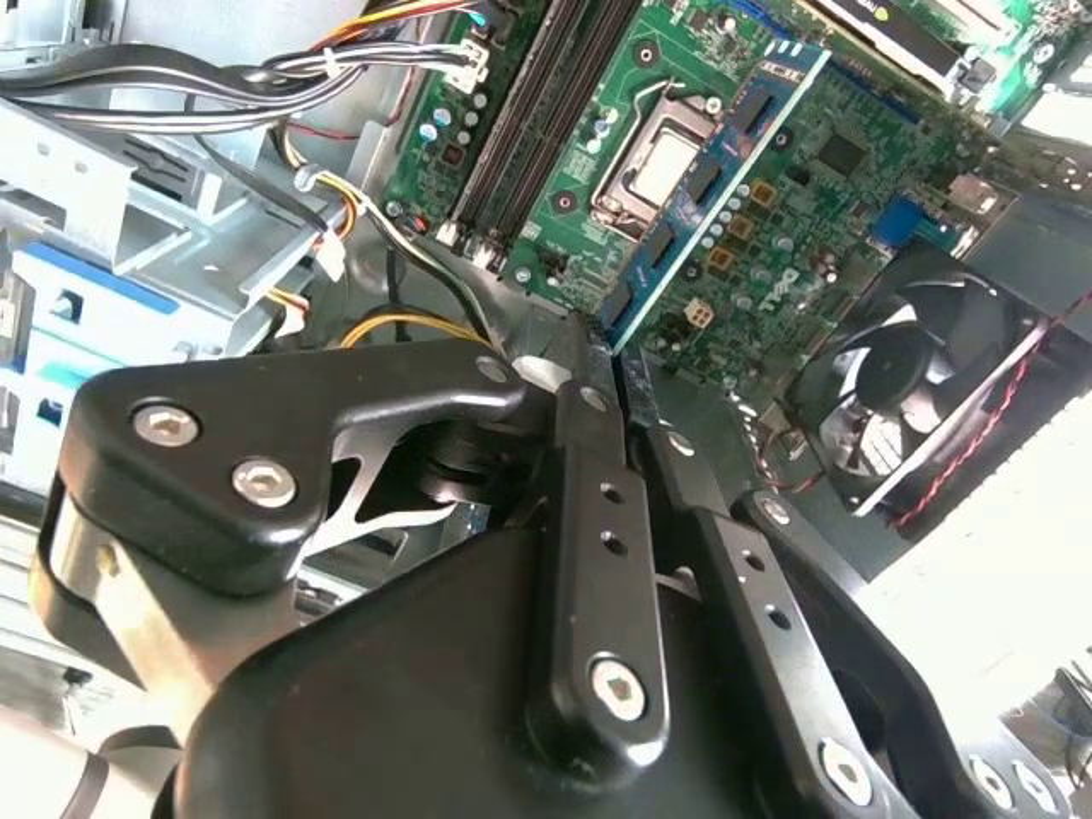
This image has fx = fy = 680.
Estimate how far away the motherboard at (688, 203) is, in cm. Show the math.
Physical span ≈ 27.8 cm
Edge pixels: (384, 203), (980, 203)
Span in pixels = 980 − 384 = 596 px
Distance from the camera = focal length × physical span / span in pixels = 680 × 27.8 / 596 = 31.7 cm
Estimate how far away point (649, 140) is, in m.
0.314
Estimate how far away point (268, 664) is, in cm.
6.1
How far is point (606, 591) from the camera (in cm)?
7.8
